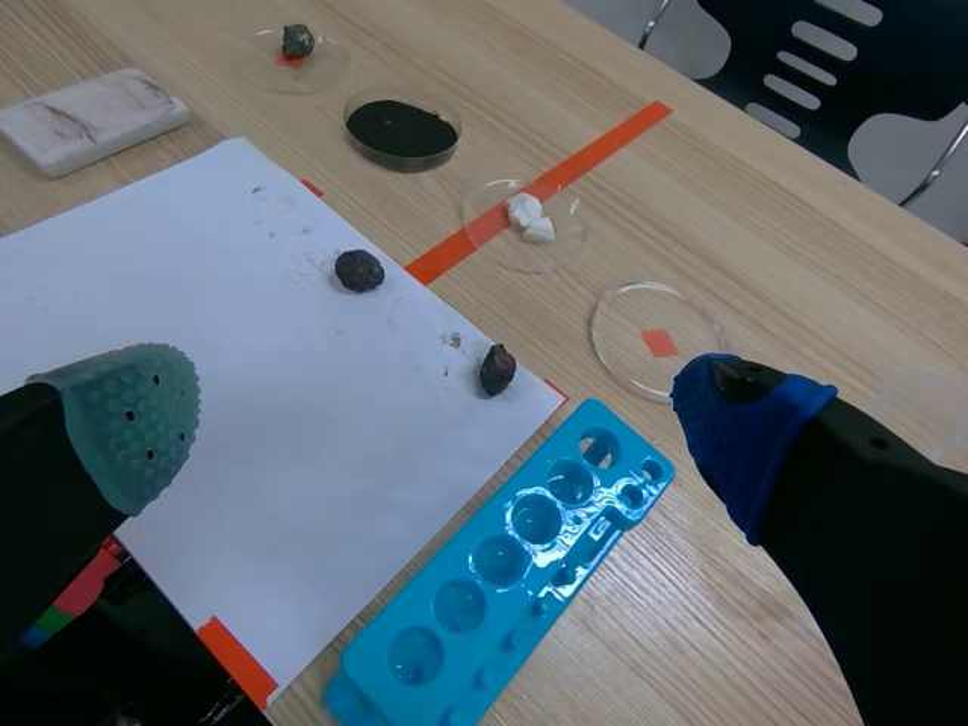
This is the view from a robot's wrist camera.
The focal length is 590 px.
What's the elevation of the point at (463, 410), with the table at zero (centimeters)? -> 0.0
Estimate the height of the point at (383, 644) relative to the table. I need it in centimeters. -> 7.4
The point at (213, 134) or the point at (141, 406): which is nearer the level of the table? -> point at (213, 134)
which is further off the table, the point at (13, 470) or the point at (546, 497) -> point at (13, 470)
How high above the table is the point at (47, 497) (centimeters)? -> 20.9
